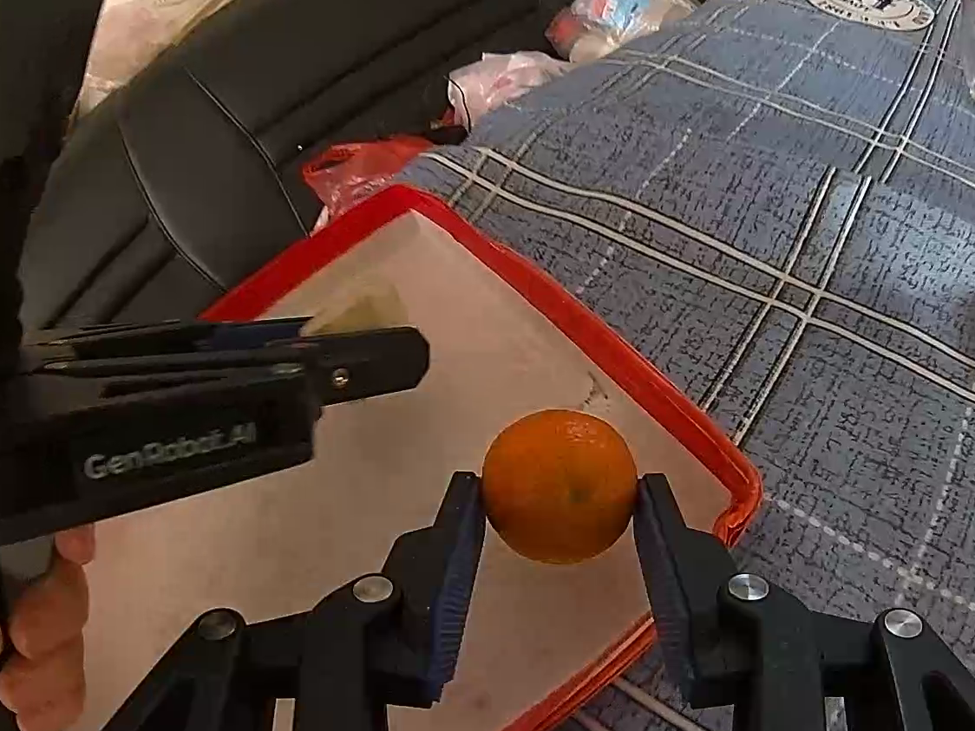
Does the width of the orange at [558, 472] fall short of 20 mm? no
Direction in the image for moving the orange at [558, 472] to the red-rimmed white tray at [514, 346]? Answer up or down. up
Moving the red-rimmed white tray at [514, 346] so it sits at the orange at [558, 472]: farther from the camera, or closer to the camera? closer
